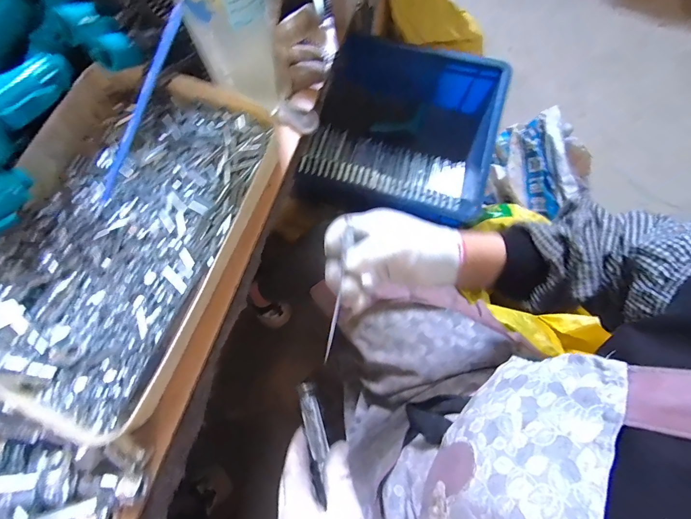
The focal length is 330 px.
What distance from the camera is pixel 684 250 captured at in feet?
0.849

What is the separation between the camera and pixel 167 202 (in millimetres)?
314

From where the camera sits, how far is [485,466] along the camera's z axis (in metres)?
0.222

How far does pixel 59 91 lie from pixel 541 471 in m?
0.496

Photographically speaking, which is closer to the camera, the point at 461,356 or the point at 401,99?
the point at 461,356

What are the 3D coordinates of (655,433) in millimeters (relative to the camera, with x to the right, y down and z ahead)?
(159, 89, 168)

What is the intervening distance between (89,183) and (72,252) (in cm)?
8.1

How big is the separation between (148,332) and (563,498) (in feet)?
0.999

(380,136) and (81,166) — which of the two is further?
(380,136)

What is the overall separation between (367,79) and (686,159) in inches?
47.65

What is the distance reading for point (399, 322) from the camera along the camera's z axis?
0.459m

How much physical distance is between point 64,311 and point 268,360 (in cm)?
72.0

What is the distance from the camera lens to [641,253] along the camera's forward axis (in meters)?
0.282

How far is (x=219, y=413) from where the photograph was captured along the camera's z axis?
33.38 inches

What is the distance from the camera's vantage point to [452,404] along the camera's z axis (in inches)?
14.05

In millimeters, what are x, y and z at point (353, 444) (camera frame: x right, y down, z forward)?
(12, 277, 490)

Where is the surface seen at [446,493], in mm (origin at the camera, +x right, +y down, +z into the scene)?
(74, 172, 242)

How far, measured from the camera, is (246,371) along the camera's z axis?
92.8cm

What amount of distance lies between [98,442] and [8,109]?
0.956ft

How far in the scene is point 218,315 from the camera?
32.0 cm

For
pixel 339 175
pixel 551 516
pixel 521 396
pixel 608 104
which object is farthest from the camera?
pixel 608 104

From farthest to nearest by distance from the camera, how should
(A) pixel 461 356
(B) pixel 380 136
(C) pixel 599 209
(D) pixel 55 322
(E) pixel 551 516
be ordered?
1. (B) pixel 380 136
2. (A) pixel 461 356
3. (C) pixel 599 209
4. (D) pixel 55 322
5. (E) pixel 551 516
